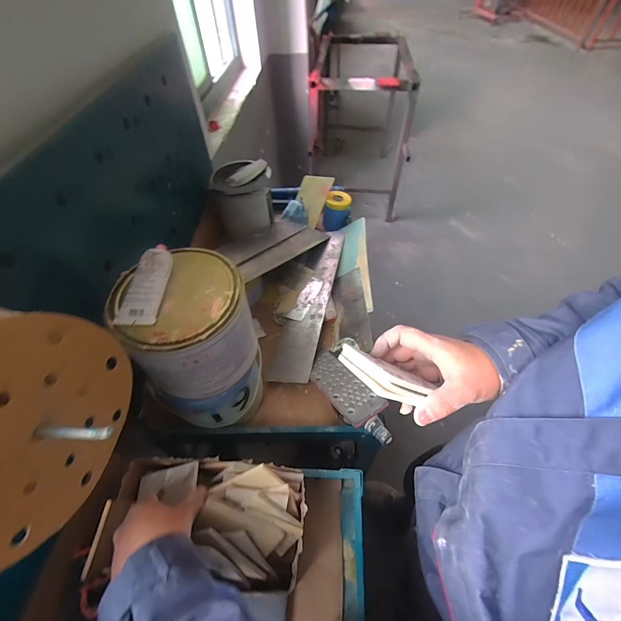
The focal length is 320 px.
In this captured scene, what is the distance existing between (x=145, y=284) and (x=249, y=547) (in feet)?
1.101

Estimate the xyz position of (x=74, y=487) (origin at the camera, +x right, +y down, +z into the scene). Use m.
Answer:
(-0.166, 0.125, 0.223)

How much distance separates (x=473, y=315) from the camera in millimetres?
1783

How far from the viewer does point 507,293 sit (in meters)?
1.826

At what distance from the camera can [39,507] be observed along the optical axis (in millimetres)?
199

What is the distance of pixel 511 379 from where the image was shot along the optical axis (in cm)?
30.5

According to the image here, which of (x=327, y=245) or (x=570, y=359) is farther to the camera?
(x=327, y=245)

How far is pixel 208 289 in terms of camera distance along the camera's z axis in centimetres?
39.3

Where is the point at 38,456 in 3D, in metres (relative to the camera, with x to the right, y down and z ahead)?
(-0.168, 0.090, 0.195)

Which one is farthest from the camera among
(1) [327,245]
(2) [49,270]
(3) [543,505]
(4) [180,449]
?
(1) [327,245]

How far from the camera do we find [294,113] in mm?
1846

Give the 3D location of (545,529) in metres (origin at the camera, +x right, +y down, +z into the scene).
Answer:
(0.164, 0.153, 0.221)

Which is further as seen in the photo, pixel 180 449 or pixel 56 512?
pixel 180 449

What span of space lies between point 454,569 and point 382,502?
3.032 feet

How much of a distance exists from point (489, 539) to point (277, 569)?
12.14 inches

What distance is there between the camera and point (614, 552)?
0.535ft

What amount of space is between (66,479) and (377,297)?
1636 mm

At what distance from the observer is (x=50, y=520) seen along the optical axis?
0.676 feet

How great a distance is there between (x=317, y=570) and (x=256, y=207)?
74.6cm

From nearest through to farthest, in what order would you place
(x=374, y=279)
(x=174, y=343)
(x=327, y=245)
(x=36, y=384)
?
(x=36, y=384) → (x=174, y=343) → (x=327, y=245) → (x=374, y=279)

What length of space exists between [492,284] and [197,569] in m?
1.979

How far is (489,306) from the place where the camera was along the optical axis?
1791 millimetres
